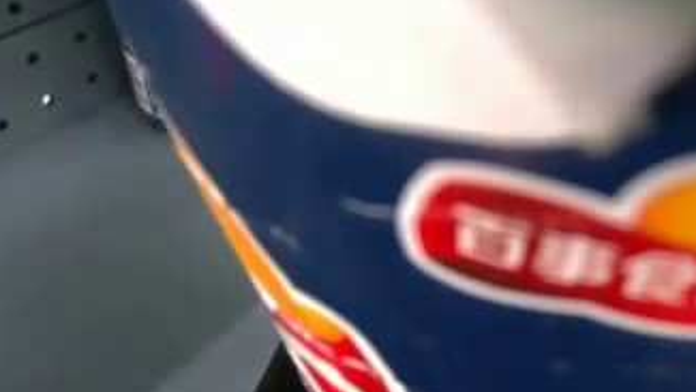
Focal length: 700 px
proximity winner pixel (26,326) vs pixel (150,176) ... pixel (26,326)
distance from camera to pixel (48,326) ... 11.2 inches
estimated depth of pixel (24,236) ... 12.6 inches
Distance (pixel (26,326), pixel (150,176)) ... 3.7 inches
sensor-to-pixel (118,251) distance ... 12.4 inches
